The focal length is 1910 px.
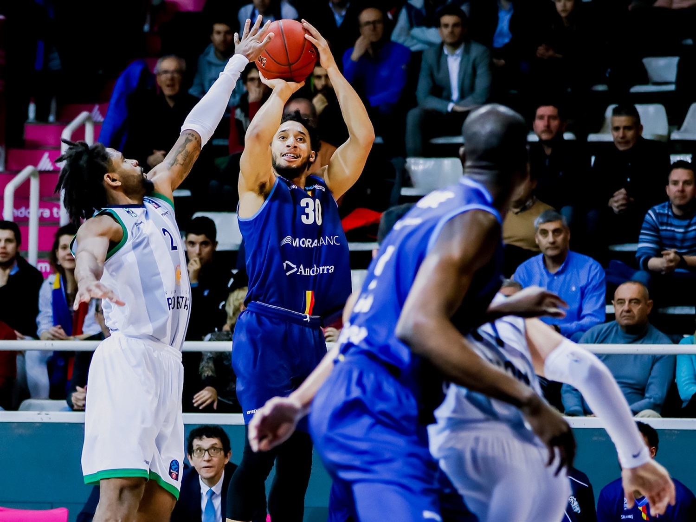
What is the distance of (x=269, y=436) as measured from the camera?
4.81 m

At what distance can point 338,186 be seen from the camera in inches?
403

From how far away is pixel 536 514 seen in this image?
482 cm

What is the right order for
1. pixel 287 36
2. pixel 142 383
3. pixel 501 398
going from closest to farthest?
pixel 501 398
pixel 142 383
pixel 287 36

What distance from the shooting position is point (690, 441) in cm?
1198

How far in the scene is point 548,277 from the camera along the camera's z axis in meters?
13.9

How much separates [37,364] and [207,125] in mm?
4268

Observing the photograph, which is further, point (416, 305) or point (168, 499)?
point (168, 499)

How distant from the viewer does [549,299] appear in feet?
17.2

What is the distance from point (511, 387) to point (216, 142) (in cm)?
1439

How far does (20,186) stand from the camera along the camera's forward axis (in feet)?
66.8

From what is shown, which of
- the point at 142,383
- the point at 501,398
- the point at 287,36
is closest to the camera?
the point at 501,398

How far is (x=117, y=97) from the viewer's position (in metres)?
17.6

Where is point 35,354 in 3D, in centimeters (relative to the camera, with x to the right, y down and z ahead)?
(-231, 69, 1410)

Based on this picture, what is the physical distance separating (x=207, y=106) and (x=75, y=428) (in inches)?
131

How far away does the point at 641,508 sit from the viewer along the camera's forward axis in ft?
38.0

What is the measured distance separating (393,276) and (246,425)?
490 centimetres

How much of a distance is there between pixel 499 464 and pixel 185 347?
740 cm

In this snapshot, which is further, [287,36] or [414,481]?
[287,36]

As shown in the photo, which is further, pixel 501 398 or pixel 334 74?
pixel 334 74

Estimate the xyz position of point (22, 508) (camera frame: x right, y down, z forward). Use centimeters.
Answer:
(-218, 167, 1284)

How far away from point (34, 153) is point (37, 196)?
180 inches

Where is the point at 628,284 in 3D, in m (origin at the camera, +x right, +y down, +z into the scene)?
(1.91, 0.16, 12.98)
